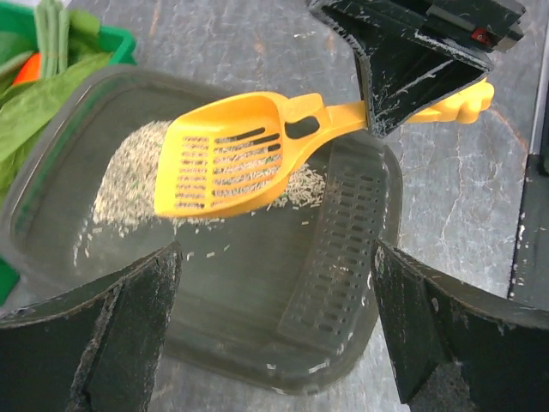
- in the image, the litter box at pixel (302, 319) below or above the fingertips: Below
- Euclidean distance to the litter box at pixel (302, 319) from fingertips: 0.150 meters
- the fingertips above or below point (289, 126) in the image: Below
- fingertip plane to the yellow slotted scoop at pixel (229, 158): 0.119 meters
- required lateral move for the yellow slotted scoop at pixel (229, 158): Left
